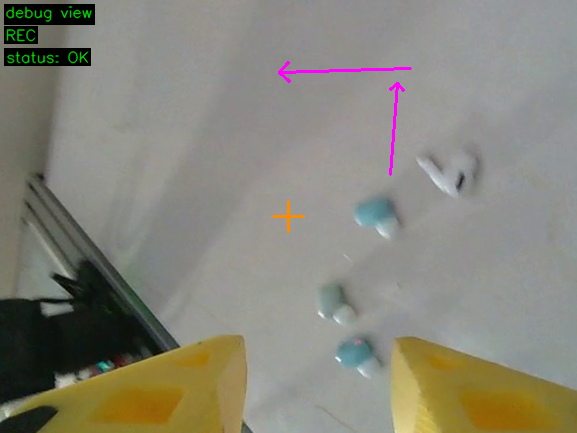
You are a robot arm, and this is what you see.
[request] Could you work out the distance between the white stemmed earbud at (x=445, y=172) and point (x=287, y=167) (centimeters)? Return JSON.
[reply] {"answer_cm": 11.8}
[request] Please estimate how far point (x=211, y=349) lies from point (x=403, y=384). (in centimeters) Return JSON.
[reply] {"answer_cm": 3.4}
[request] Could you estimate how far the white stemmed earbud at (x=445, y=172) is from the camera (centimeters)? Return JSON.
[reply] {"answer_cm": 23.4}
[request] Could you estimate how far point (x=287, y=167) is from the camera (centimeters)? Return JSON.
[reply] {"answer_cm": 32.0}
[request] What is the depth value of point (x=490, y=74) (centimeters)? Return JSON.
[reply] {"answer_cm": 21.8}
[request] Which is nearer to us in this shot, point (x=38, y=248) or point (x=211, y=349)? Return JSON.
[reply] {"answer": "point (x=211, y=349)"}
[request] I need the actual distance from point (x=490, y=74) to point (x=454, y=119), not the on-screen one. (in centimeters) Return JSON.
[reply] {"answer_cm": 2.7}
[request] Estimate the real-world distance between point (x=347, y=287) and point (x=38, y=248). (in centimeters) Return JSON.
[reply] {"answer_cm": 54.8}
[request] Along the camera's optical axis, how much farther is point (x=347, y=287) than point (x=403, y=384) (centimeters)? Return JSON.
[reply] {"answer_cm": 20.8}
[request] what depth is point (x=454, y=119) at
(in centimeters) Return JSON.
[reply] {"answer_cm": 23.3}
